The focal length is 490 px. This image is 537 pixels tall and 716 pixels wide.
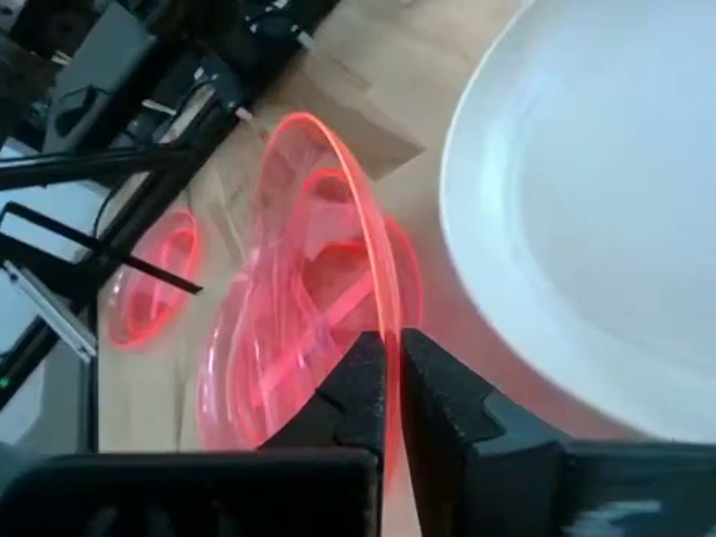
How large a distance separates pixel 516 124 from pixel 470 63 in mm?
189

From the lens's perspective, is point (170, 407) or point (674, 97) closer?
point (674, 97)

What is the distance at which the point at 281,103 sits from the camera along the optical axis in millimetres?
517

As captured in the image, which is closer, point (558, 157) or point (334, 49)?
point (558, 157)

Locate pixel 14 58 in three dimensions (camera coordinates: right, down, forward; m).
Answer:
(-0.189, -0.115, 0.257)

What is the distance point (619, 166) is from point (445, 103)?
0.663ft

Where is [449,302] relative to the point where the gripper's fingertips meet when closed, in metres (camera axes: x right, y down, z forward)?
(0.034, -0.004, 0.110)

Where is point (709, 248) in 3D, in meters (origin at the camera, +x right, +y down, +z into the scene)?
(0.106, -0.006, 0.147)

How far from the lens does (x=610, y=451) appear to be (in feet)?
0.124

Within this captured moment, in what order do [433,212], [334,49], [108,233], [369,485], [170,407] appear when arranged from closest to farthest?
1. [369,485]
2. [433,212]
3. [170,407]
4. [334,49]
5. [108,233]

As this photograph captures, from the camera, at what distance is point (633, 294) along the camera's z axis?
0.152 meters

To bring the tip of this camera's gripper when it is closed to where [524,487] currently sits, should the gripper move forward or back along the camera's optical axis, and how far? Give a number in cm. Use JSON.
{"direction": "back", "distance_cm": 6.4}

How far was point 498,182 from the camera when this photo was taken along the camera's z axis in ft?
0.601

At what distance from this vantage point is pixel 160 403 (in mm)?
418

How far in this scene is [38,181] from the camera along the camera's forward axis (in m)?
0.532

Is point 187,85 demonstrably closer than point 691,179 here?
No

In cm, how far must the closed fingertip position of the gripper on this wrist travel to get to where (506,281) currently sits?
6.8

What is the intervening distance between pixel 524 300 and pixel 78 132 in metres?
0.893

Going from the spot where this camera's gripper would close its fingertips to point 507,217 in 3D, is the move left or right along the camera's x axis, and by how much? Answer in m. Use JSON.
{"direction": "right", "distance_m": 0.047}

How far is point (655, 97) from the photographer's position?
6.71 inches

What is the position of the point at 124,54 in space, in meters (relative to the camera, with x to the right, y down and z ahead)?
(-0.411, -0.377, 0.833)

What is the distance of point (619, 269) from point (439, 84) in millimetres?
250

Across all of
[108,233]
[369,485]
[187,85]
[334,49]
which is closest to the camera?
[369,485]

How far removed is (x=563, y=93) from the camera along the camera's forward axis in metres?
0.186

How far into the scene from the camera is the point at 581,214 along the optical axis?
0.169 metres

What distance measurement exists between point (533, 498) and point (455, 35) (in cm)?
39.6

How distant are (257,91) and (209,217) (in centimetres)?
16.0
